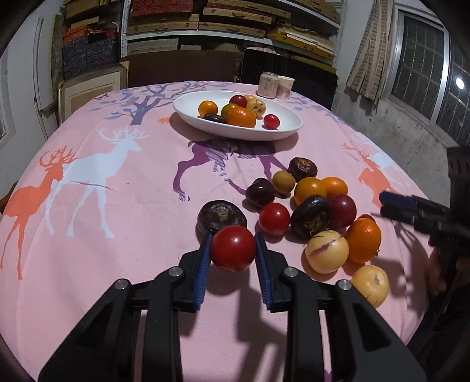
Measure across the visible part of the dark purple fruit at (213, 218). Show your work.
Physical size ≈ 3.9 cm
Edges: (197, 225), (240, 209)
Size in the image = √((240 − 197)² + (225 − 209)²) = 46 px
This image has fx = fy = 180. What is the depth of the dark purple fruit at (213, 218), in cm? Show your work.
Distance from the camera = focal length × physical size ÷ size in the image = 180 × 3.9 ÷ 46 = 15.3 cm
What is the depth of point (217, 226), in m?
0.139
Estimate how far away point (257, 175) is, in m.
0.227
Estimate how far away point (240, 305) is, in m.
0.113
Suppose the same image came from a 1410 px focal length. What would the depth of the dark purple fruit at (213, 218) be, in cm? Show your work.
Distance from the camera = focal length × physical size ÷ size in the image = 1410 × 3.9 ÷ 46 = 119.5 cm
